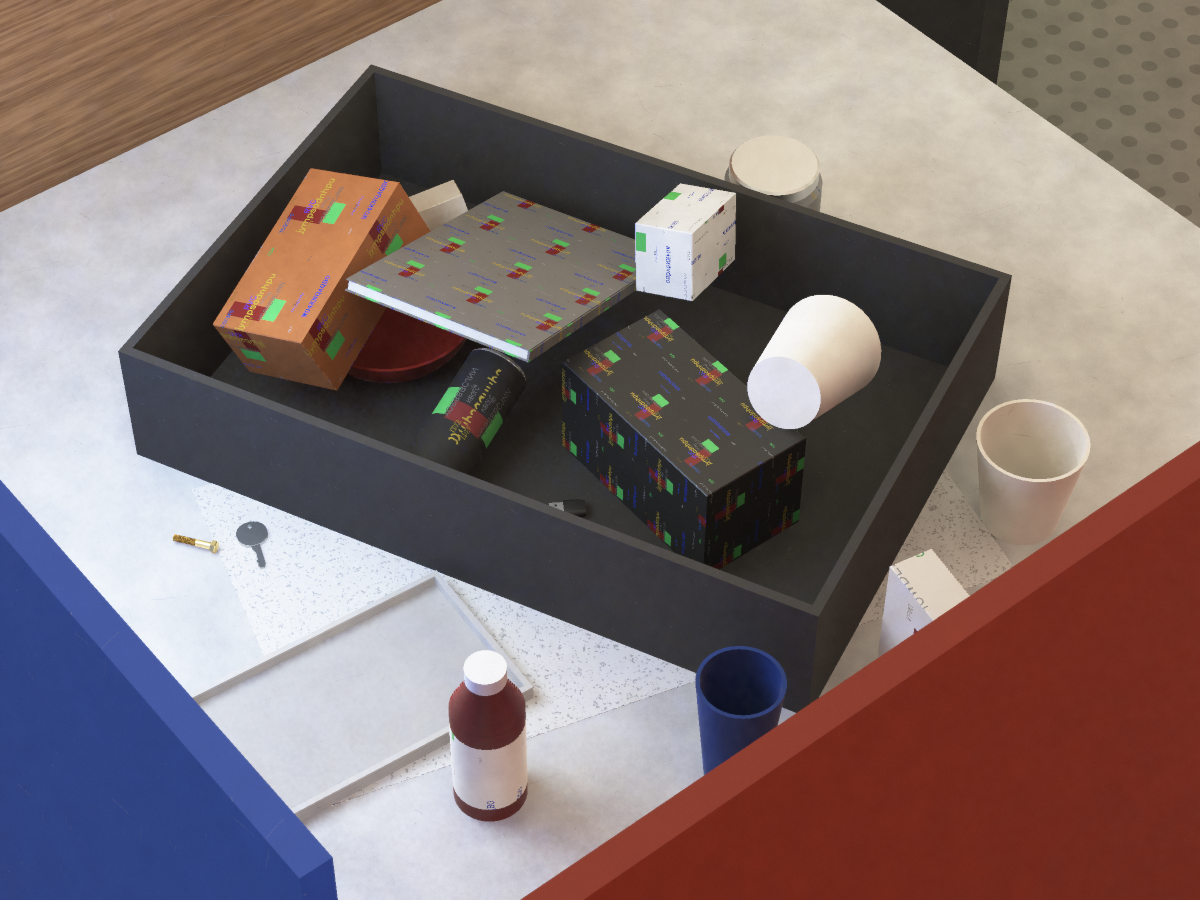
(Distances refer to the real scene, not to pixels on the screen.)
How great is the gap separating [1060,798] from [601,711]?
41.8cm

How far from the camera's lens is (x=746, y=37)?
252.2 centimetres

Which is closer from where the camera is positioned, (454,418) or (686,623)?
(686,623)

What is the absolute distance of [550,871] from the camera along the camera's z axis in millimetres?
1872

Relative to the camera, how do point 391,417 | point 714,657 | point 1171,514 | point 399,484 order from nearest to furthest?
point 1171,514
point 714,657
point 399,484
point 391,417

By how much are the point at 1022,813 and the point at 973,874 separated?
0.050m

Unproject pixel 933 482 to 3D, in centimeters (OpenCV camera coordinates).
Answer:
(27.0, 2.6, 211.4)

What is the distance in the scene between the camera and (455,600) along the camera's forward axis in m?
2.024

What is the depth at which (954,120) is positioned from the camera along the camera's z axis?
2440 millimetres

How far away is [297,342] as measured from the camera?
205.5 centimetres

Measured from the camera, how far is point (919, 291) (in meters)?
2.171

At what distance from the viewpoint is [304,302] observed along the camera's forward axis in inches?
81.79

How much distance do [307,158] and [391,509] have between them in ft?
1.203

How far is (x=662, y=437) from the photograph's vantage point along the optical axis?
202.3cm

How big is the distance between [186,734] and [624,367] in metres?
0.793

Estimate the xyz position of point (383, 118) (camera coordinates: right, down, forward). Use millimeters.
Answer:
(-193, -296, 2330)

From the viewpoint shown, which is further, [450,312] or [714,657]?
[450,312]

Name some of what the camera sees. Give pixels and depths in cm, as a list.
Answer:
- box (309, 273): 209.5 cm
